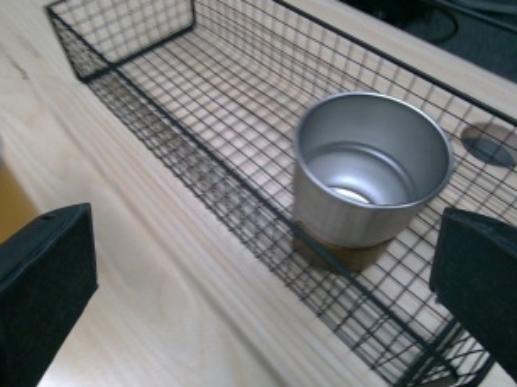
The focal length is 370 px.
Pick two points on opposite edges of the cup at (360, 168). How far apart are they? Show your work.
Physical size ≈ 7.4 cm
Edges: (304, 114), (411, 217)
Size in the image = √((411 - 304)² + (217 - 114)²) = 149 px
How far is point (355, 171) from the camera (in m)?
0.232
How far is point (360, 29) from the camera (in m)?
0.396
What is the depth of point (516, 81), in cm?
129.6
